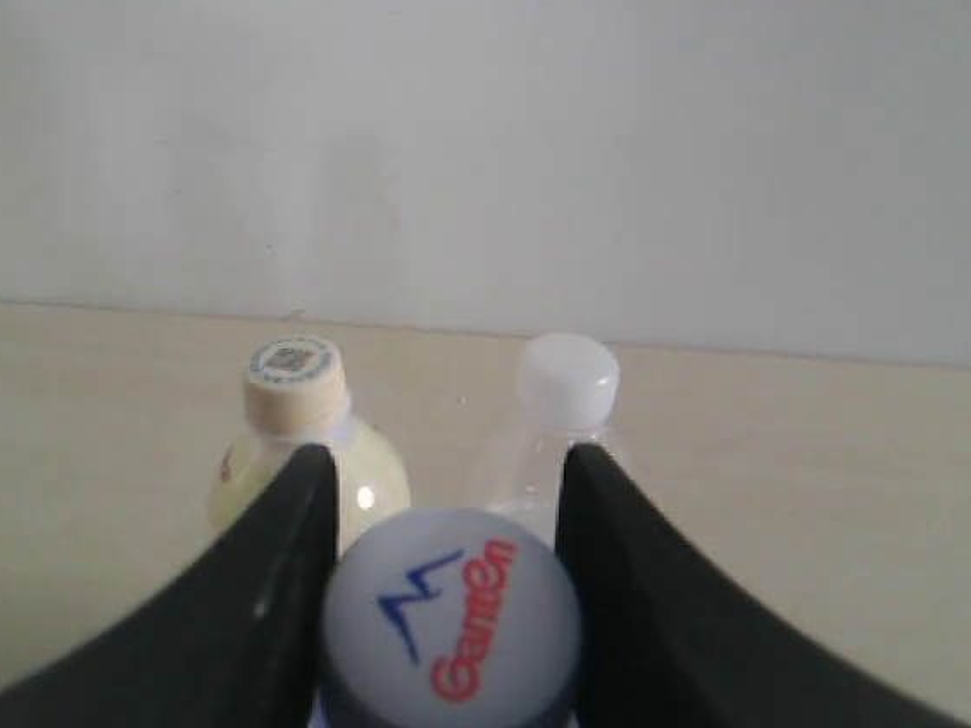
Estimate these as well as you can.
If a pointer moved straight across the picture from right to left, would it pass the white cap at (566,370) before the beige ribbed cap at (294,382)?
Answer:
yes
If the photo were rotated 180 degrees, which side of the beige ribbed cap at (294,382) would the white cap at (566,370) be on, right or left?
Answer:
left
